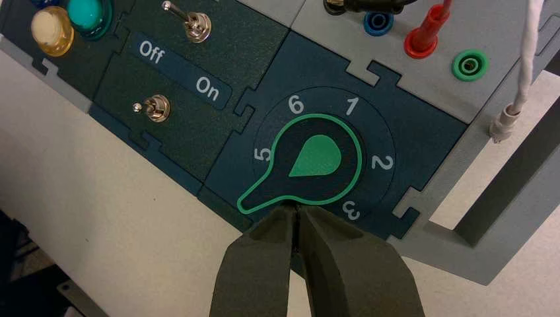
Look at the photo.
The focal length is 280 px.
**Let me check the distance from the spot at 537,245 to the knob at 317,158. Measure in millimeters. No need to be exact.**
187 millimeters

**Let me check the distance from the spot at 459,247 to the spot at 294,293. Measure in millimeters. No need to be exact.**
152 millimeters

**Let me check the distance from the spot at 527,273 to the spot at 47,240. Measure in millimeters. No need to be exact.**
464 millimeters

**Let me check the distance from the spot at 554,149 to the spot at 541,202. Measure in millimeters. No need to be exact.**
23 millimeters

**The knob at 317,158 — depth? Measure in millimeters. No need to be exact.**
123 millimeters

